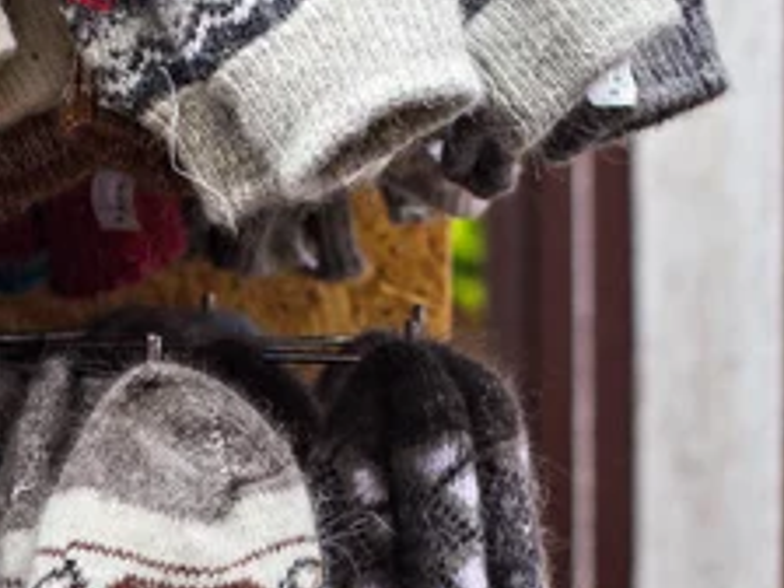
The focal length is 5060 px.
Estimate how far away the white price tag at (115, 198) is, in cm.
176.1
